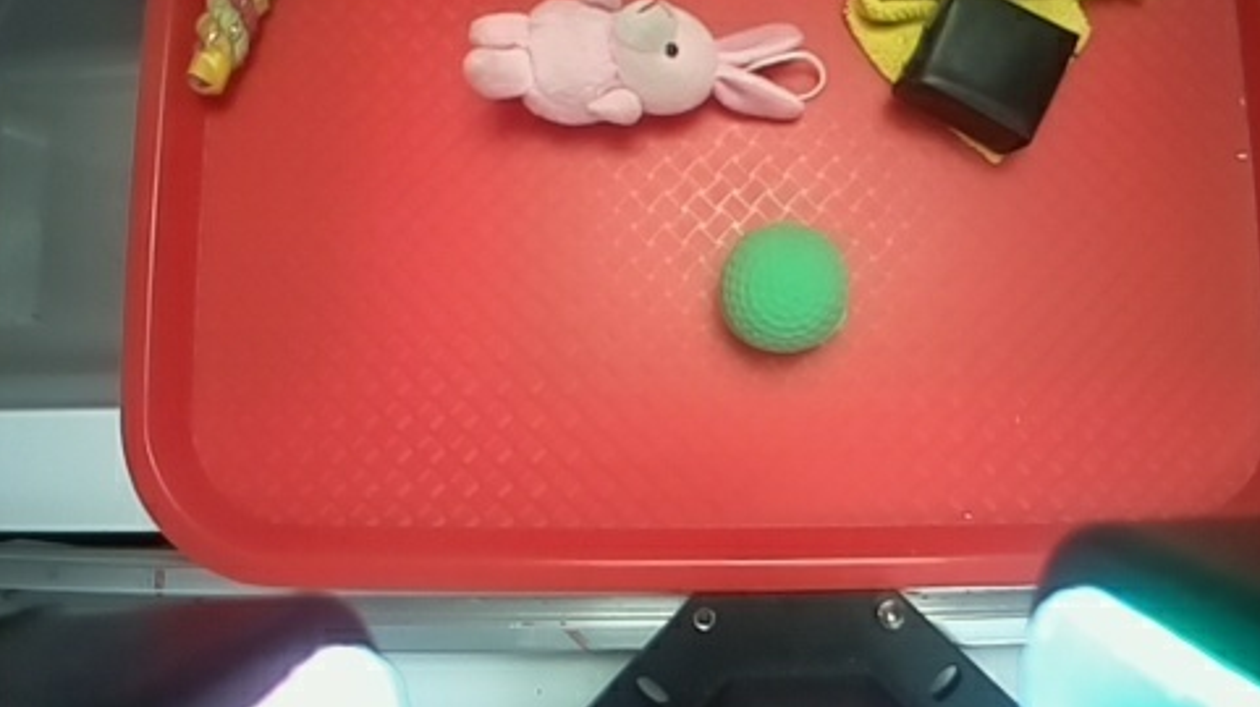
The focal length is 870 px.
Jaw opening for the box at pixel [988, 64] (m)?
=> 0.046m
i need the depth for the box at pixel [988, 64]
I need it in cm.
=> 27.4cm
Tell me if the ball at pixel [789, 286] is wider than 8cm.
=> no
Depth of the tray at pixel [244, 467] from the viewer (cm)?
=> 28.5cm
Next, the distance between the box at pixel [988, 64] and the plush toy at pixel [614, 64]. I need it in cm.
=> 11.9cm
